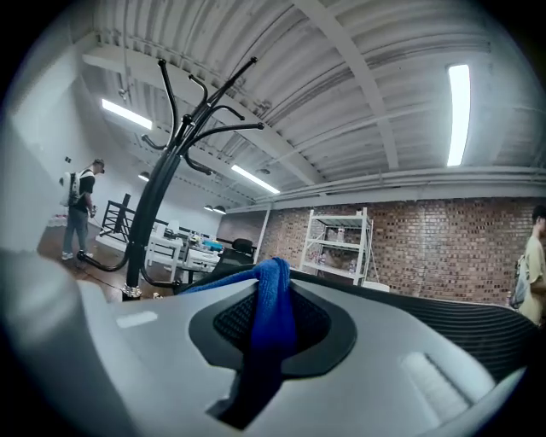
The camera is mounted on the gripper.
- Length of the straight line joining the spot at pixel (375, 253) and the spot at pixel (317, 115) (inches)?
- Approximately 95.9 in.
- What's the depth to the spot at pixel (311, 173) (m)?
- Approximately 2.701 m.
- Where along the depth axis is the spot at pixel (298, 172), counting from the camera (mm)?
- Approximately 2537 mm.
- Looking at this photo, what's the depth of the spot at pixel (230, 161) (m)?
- Approximately 3.352 m.
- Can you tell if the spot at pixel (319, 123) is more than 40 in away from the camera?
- Yes.
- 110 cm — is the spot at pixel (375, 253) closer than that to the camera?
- No.
